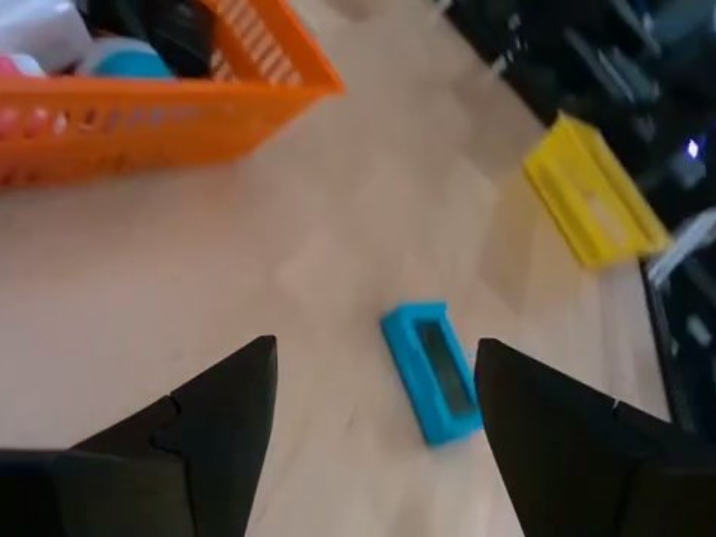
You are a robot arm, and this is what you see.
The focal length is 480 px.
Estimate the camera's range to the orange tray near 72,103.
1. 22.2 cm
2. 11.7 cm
2. 11.7 cm
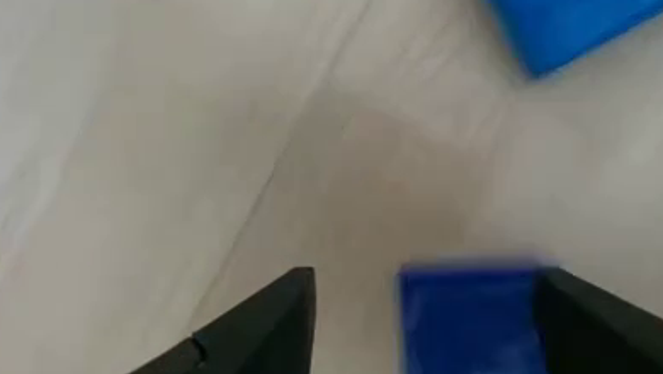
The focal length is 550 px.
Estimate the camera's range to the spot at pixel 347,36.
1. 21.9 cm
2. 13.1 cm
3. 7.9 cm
2. 13.1 cm
